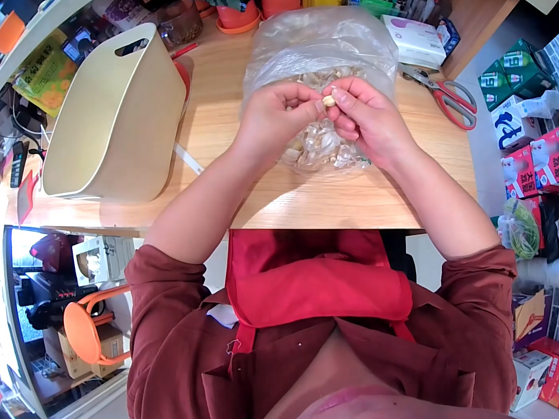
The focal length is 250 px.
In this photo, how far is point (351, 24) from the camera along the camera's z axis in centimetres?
26.8

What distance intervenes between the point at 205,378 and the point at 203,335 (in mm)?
85

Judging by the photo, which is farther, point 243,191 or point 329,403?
point 243,191

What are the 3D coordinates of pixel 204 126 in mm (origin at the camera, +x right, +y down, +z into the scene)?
(-123, -135, 374)

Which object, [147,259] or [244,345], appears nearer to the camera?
[244,345]

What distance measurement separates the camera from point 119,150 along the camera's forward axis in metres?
0.233

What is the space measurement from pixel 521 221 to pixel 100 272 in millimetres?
1970

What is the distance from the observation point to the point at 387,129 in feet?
0.779

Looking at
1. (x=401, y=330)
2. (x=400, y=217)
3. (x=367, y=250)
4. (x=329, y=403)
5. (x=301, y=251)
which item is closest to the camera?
(x=329, y=403)

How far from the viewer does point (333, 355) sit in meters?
0.196

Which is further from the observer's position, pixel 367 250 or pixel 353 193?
pixel 367 250

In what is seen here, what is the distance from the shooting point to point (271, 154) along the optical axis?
0.266m

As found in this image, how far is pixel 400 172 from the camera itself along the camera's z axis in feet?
0.857

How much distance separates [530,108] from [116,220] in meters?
1.677

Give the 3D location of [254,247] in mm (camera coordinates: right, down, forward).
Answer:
(-59, 89, 576)

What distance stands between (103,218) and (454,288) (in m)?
0.573

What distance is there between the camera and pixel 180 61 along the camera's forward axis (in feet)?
1.327

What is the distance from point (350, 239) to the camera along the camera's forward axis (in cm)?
60.4

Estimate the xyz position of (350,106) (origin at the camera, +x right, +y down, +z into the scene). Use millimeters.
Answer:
(75, -114, 245)

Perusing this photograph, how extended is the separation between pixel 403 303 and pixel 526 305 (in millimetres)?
1105

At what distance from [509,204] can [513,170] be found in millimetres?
328

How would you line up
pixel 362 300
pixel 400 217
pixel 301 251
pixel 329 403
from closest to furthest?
pixel 329 403
pixel 362 300
pixel 400 217
pixel 301 251

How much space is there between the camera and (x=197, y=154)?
0.366 meters
